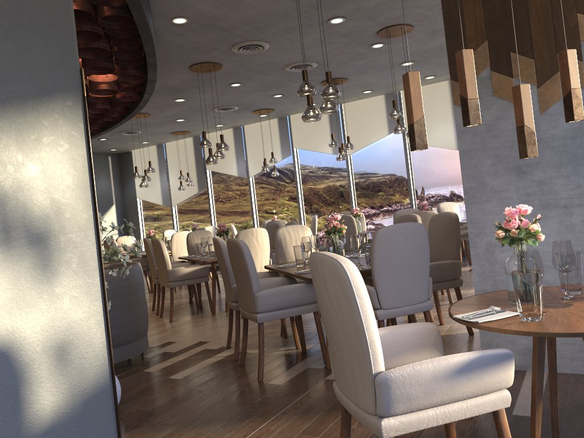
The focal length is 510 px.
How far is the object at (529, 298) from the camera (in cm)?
185.6
